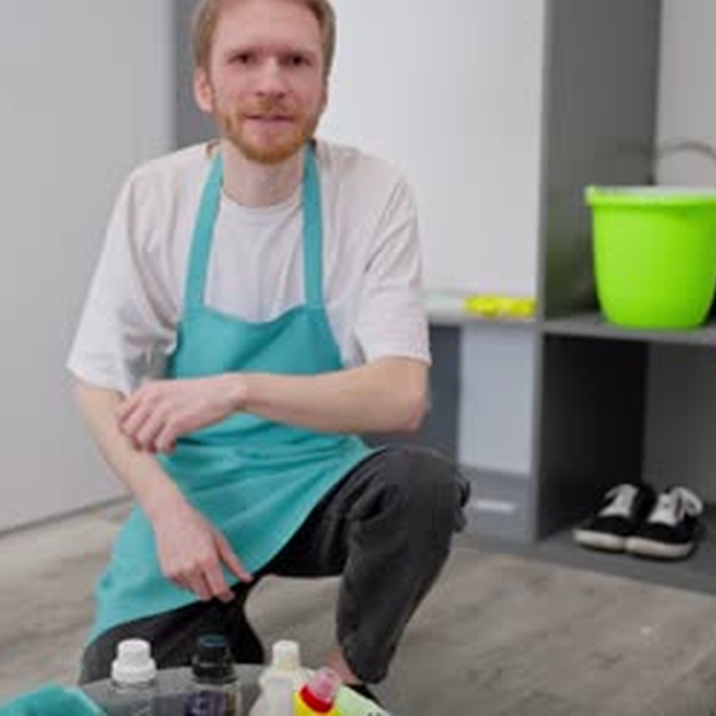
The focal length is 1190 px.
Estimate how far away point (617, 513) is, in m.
2.33
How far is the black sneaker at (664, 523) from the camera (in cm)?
226.8
